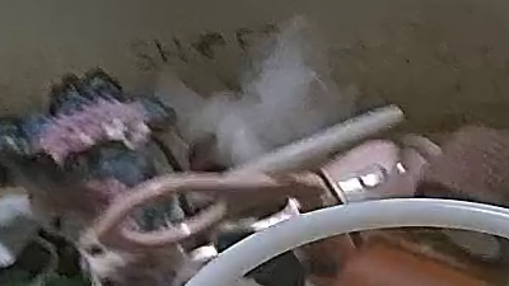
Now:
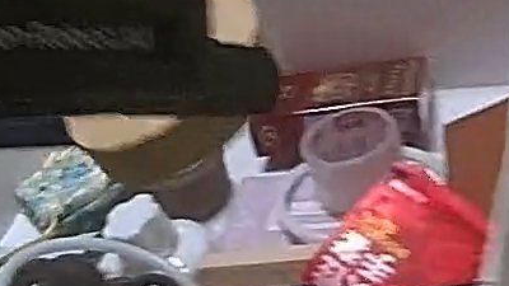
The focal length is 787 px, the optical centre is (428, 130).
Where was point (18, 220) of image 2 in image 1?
out of view
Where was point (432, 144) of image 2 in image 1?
out of view
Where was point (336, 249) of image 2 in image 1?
out of view
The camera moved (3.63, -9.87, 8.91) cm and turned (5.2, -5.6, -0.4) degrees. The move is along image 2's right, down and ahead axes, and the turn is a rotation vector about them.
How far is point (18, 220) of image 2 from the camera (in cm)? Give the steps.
In image 1: out of view, so can't triangulate
Estimated depth ≈ 39.7 cm
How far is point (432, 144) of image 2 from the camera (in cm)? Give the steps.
In image 1: out of view, so can't triangulate
Estimated depth ≈ 38.5 cm
